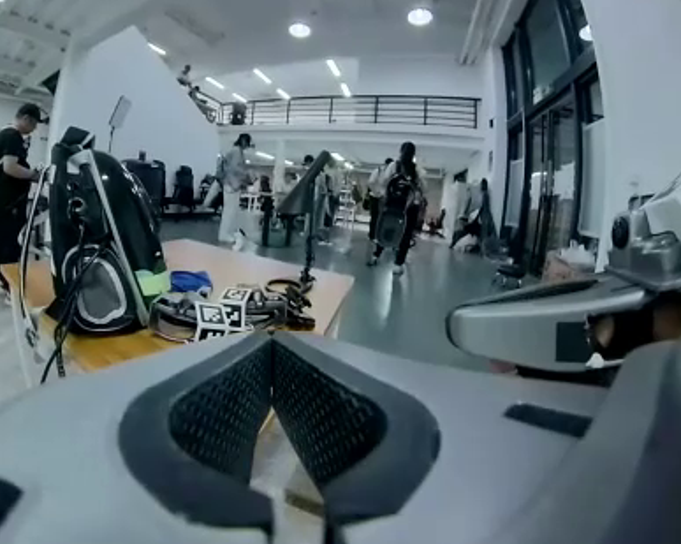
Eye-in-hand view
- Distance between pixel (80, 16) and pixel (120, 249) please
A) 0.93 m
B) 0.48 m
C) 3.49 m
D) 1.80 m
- C
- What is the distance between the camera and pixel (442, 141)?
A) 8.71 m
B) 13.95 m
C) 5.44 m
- C
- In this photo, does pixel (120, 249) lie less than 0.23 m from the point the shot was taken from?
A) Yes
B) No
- B
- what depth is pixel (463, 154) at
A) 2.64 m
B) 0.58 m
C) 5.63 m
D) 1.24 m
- C
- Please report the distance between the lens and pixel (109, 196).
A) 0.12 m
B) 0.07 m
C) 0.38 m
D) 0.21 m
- C
